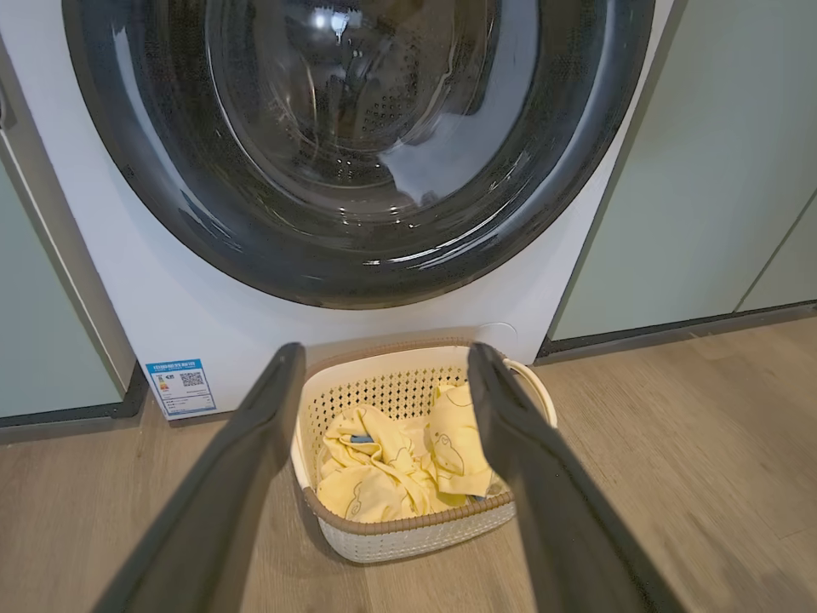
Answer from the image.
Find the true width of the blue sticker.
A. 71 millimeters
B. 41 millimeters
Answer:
A
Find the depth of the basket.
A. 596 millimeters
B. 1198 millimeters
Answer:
A
